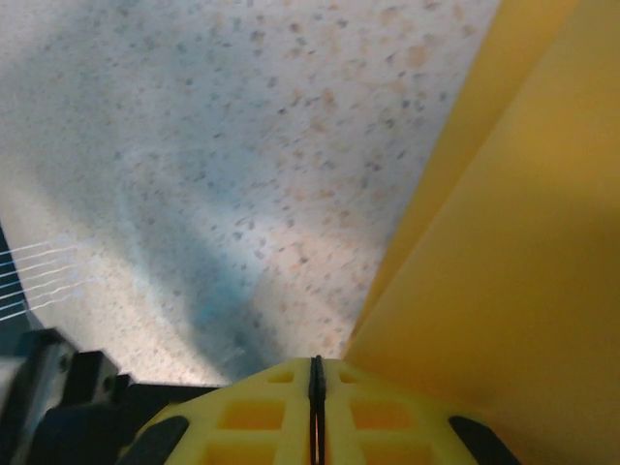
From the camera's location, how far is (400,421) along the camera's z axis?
0.069 meters

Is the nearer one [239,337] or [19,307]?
[239,337]

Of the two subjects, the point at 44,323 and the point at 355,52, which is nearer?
the point at 355,52

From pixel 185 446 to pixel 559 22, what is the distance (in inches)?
3.26

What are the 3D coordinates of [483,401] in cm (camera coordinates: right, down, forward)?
(3.0, 2.9, 6.6)

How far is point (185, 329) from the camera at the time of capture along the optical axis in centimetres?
19.1

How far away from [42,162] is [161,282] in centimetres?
19.0

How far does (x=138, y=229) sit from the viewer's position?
7.79 inches

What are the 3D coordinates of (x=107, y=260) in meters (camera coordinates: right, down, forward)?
(-0.136, 0.016, 0.251)

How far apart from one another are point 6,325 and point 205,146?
2.385 ft

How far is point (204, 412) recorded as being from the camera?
6.5 centimetres

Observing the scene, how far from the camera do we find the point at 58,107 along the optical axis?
0.761ft

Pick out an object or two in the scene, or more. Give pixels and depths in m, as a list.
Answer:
- paper (523, 252): 0.057 m

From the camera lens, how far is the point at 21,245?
1.620 ft

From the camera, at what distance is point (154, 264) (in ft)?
0.642

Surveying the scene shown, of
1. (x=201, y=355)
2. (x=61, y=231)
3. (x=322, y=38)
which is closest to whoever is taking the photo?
(x=322, y=38)

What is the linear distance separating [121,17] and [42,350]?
0.419 feet

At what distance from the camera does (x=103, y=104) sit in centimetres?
18.4
